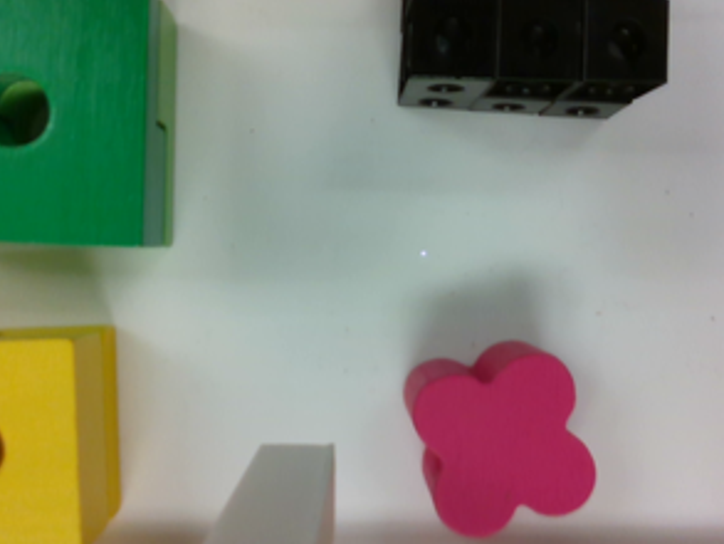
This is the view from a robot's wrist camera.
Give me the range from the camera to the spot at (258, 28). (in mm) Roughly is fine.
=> ~203 millimetres.
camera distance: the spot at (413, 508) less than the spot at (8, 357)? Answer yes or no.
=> No.
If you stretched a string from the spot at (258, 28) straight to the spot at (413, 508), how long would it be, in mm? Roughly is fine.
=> ~136 millimetres.
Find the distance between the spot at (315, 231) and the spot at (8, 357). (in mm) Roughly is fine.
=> ~80 millimetres.
